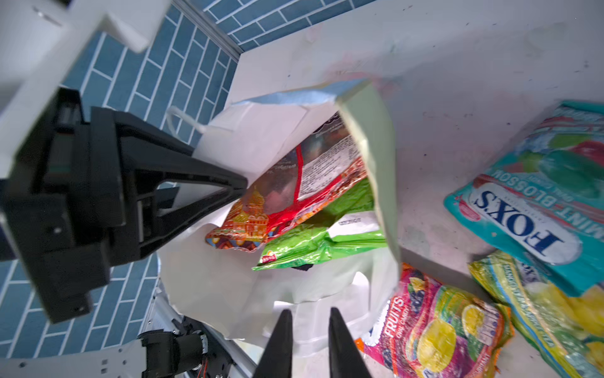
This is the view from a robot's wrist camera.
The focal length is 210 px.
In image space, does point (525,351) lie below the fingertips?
yes

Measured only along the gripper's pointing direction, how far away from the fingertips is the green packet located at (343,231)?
about 8.5 cm

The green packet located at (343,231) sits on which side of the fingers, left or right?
right

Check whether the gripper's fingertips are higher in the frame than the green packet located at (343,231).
no

